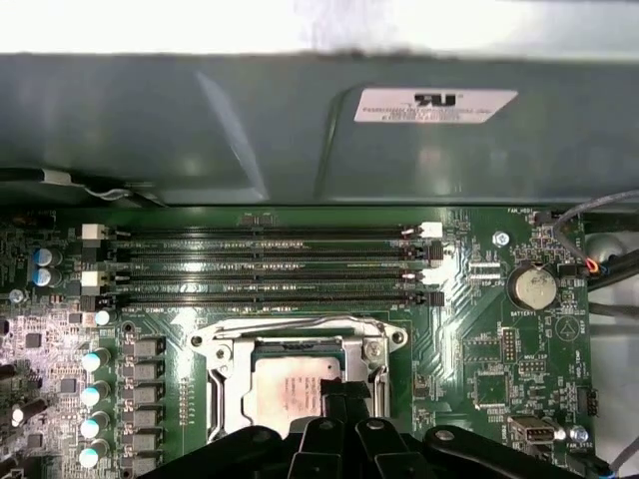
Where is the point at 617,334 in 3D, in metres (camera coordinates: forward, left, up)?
(0.208, -0.158, -0.048)

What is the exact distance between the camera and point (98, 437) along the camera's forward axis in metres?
0.18

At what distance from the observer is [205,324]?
0.602 ft

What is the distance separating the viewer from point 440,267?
0.18 meters

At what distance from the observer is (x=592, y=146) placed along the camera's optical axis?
0.348 feet

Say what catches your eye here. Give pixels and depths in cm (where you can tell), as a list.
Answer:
- coin battery (530,289): 18.6 cm
- thin wire lever (290,324)
- grey case wall (301,131): 9.4 cm
- cpu cover (225,383): 17.7 cm

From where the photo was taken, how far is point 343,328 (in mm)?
184

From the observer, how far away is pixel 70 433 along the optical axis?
0.18 metres

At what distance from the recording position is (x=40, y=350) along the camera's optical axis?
0.589 ft

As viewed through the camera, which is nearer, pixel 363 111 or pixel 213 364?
pixel 363 111

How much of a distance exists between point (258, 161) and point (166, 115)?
37 millimetres

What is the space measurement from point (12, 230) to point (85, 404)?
88 mm

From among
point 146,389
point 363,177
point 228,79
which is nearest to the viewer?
point 228,79

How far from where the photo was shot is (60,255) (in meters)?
0.18

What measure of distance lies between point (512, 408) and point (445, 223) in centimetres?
9.5

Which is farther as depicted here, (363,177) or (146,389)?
(146,389)

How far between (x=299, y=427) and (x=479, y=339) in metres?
0.11

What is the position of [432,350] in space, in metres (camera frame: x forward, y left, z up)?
(0.188, -0.054, -0.050)
